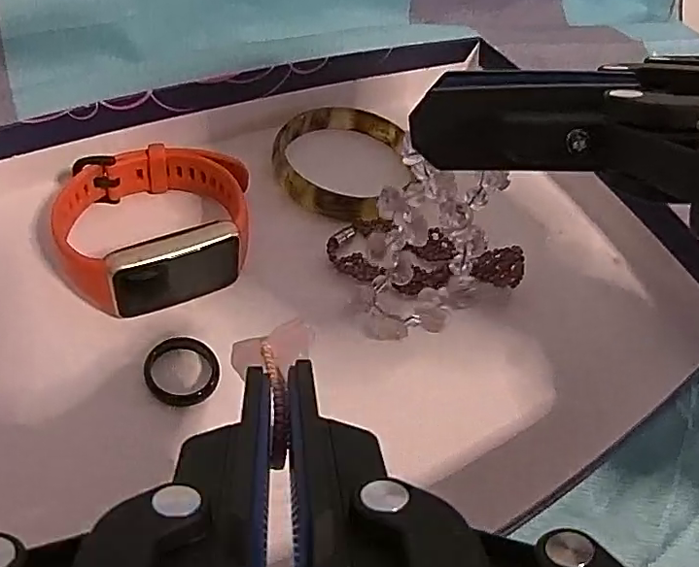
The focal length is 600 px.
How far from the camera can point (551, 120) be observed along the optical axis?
4.44 inches

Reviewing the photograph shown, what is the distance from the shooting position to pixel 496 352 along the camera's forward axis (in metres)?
0.201

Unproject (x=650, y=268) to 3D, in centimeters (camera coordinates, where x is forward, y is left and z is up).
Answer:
(23.6, -13.1, 0.4)

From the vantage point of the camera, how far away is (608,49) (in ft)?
1.229

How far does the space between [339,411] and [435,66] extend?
0.182 metres

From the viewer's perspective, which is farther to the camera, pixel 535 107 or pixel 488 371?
pixel 488 371

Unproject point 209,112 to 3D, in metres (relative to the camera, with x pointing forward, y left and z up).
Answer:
(0.227, 0.055, 0.068)

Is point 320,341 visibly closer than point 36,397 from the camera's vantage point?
No

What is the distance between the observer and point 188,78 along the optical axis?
0.278 metres

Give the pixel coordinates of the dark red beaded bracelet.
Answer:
[366, 264]

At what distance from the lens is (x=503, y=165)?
0.415 ft

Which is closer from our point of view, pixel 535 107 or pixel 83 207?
pixel 535 107

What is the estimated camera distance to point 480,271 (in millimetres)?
215

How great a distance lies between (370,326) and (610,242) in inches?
4.96

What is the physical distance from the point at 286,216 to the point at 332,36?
0.162 meters

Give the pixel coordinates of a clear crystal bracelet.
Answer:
[424, 254]

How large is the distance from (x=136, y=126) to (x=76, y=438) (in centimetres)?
12.2

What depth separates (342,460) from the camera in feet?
0.306

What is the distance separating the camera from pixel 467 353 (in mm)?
199
